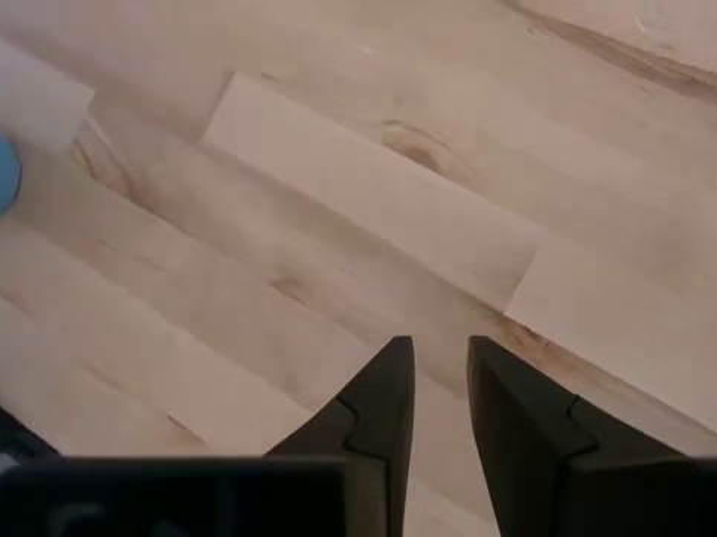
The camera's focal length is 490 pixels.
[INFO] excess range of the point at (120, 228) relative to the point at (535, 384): 215 mm.
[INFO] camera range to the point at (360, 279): 249 mm.
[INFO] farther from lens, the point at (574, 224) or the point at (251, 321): The point at (251, 321).
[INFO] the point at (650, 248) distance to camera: 210 mm.
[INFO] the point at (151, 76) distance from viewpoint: 293 mm.
